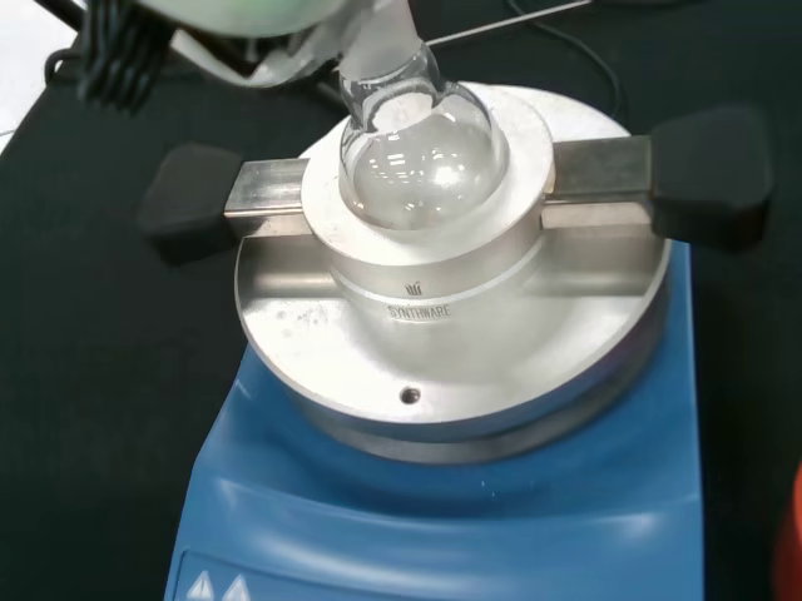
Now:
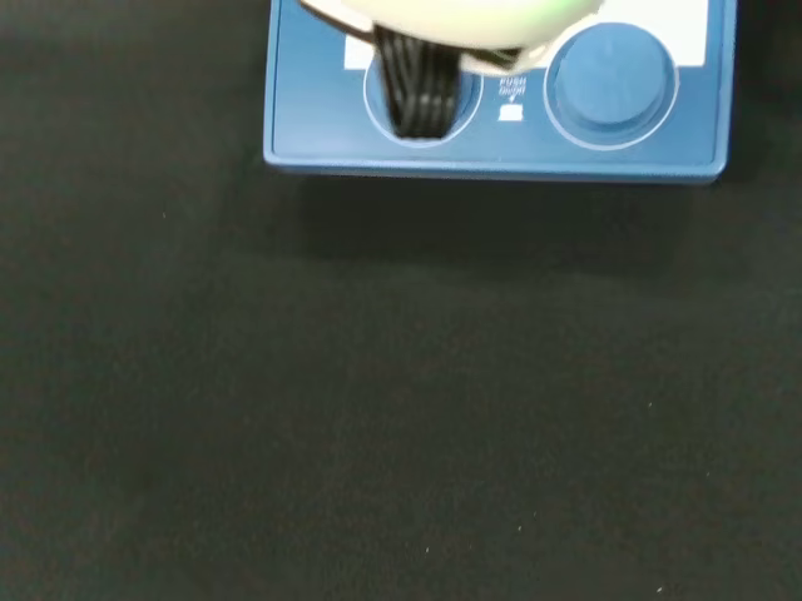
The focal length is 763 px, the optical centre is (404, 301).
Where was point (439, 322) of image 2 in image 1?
out of view
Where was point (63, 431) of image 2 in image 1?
out of view
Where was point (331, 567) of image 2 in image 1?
out of view
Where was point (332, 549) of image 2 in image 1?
out of view
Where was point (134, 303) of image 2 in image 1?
out of view
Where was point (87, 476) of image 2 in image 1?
out of view
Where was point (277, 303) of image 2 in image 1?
out of view
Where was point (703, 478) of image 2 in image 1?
out of view
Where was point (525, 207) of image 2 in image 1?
out of view
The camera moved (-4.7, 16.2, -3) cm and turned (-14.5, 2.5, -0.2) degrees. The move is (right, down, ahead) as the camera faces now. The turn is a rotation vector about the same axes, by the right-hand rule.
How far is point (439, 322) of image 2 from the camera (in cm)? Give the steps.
In image 1: out of view, so can't triangulate
Estimated depth ≈ 28.4 cm
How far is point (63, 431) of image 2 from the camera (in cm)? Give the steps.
In image 1: out of view, so can't triangulate
Estimated depth ≈ 29.2 cm
